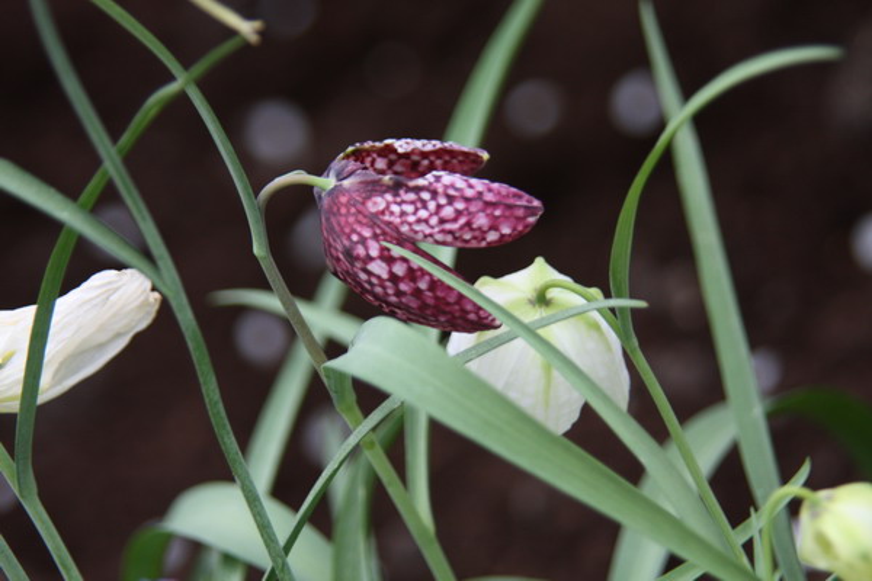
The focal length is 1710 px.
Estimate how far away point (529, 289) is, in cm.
34.1
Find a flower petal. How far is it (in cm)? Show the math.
Position in the image: (448, 208)
Opposite edges: (327, 193), (538, 218)
Span in the image = √((538 − 327)² + (218 − 193)²) = 212 px
Physical span ≈ 3.9 cm
Depth = focal length × physical span ÷ span in the image = 1710 × 3.9 ÷ 212 = 31.5 cm
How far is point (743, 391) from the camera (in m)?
0.398
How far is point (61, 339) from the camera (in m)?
0.328
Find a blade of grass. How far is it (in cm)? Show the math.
Position in the image: (599, 403)
Opposite edges: (384, 243), (721, 539)
Span in the image = √((721 − 384)² + (539 − 243)²) = 449 px
Physical span ≈ 7.8 cm
Depth = focal length × physical span ÷ span in the image = 1710 × 7.8 ÷ 449 = 29.7 cm
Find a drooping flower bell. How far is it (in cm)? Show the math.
Position in the image: (409, 218)
Opposite edges: (319, 204), (525, 233)
Span in the image = √((525 − 319)² + (233 − 204)²) = 208 px
Physical span ≈ 3.8 cm
Depth = focal length × physical span ÷ span in the image = 1710 × 3.8 ÷ 208 = 31.2 cm
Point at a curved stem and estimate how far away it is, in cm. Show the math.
Position in the image: (659, 404)
Opposite edges: (563, 279), (746, 561)
Span in the image = √((746 − 563)² + (561 − 279)²) = 336 px
Physical span ≈ 6.3 cm
Depth = focal length × physical span ÷ span in the image = 1710 × 6.3 ÷ 336 = 32.1 cm
